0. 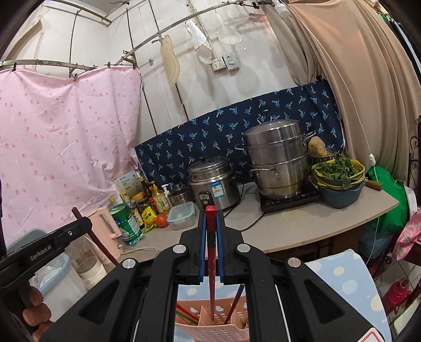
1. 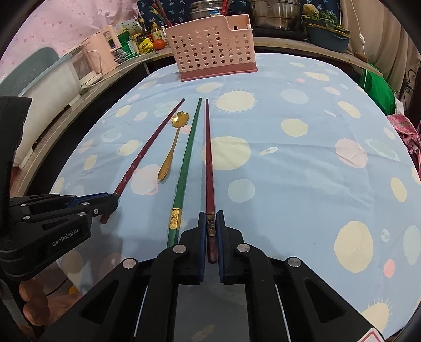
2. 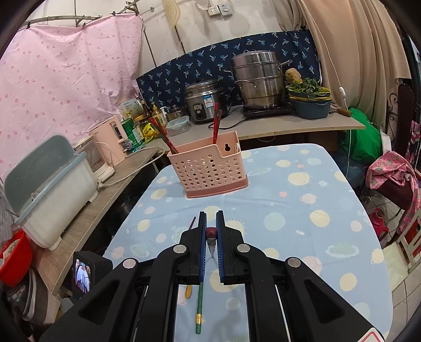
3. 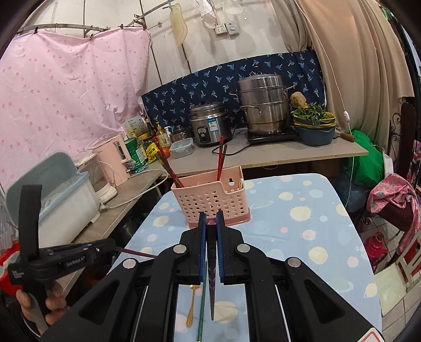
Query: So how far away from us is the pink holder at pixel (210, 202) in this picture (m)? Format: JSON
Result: {"answer_m": 0.419}
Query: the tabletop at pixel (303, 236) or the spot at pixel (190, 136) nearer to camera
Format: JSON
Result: {"answer": "tabletop at pixel (303, 236)"}
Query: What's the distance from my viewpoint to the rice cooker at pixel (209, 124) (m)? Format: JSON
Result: {"answer_m": 0.929}
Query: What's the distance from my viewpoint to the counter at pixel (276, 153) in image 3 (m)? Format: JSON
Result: {"answer_m": 0.713}
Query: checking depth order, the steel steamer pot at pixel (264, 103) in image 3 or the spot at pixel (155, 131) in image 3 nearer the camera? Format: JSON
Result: {"answer": "steel steamer pot at pixel (264, 103) in image 3"}
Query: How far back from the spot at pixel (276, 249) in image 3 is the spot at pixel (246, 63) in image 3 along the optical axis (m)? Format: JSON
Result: {"answer_m": 0.595}
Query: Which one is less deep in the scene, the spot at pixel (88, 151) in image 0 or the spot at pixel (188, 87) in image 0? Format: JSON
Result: {"answer": "spot at pixel (88, 151) in image 0"}
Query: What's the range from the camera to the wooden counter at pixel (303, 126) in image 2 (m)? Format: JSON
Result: {"answer_m": 0.611}
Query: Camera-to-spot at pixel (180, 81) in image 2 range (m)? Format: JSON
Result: {"answer_m": 1.105}
